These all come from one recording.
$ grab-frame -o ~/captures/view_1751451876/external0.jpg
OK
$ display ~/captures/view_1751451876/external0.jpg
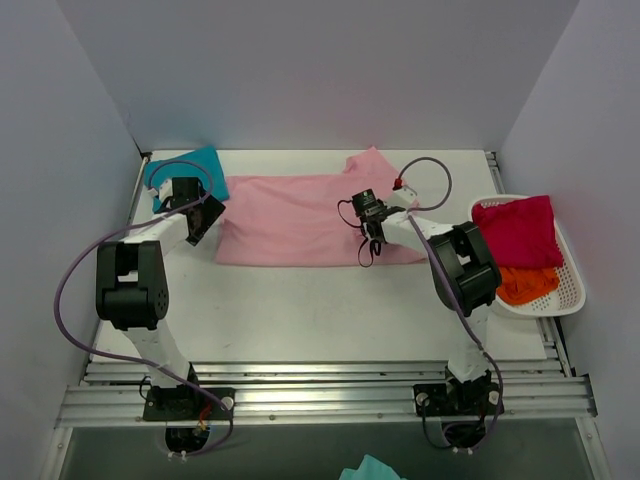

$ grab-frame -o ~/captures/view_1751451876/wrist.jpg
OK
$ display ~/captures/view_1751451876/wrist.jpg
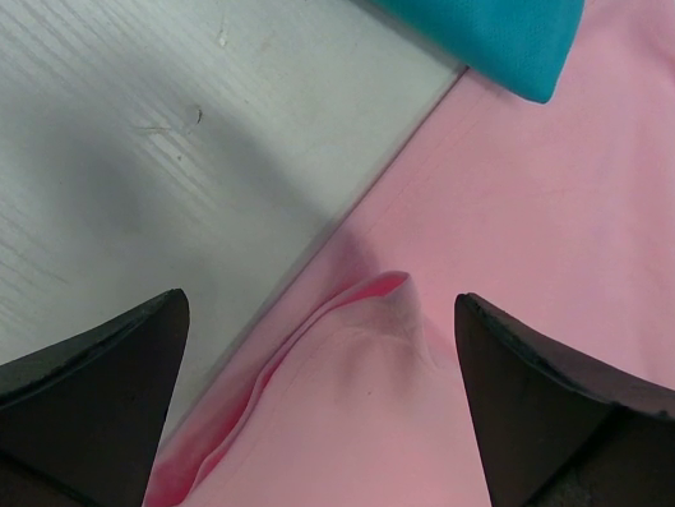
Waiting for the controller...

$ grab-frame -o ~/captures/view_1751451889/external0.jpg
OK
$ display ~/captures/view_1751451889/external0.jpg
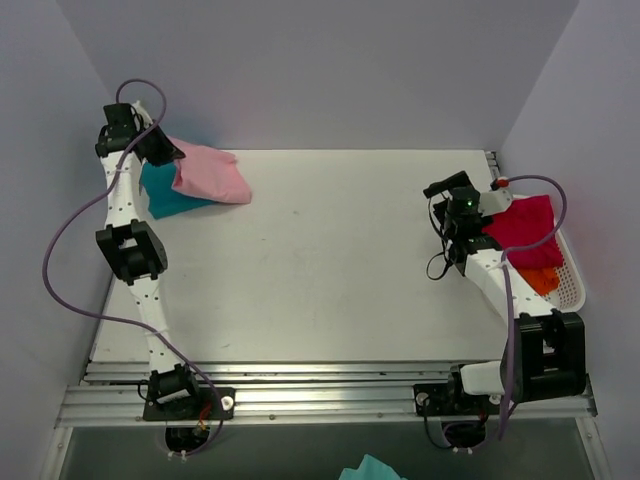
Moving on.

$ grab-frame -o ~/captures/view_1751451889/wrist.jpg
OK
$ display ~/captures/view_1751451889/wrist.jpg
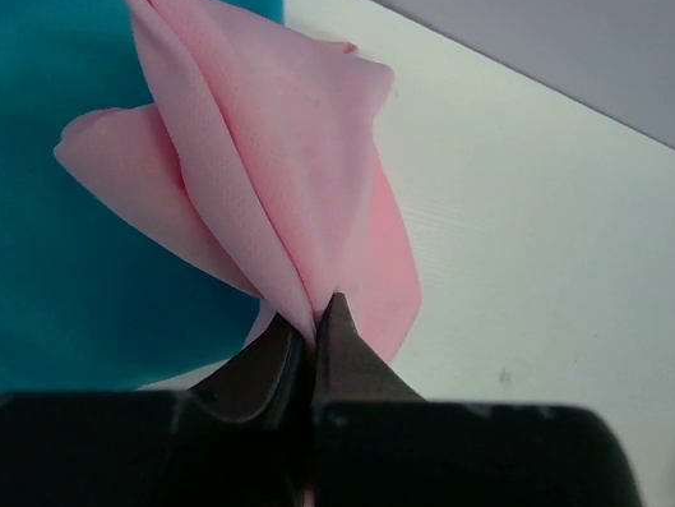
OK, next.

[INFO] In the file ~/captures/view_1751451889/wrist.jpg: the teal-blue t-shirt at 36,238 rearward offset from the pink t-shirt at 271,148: 10.3 centimetres
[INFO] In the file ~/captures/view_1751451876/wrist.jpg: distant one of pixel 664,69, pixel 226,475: pixel 664,69
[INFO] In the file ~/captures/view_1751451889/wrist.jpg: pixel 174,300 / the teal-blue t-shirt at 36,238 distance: 7.1 centimetres
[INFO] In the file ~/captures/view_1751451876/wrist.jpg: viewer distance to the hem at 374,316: 20.4 centimetres
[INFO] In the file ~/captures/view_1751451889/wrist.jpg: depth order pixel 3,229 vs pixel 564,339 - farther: pixel 564,339
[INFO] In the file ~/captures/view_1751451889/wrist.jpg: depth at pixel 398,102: 34.6 centimetres
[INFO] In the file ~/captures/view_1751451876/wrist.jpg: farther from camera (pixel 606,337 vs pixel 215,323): pixel 606,337
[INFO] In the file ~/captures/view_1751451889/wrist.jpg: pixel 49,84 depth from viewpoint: 21.6 centimetres
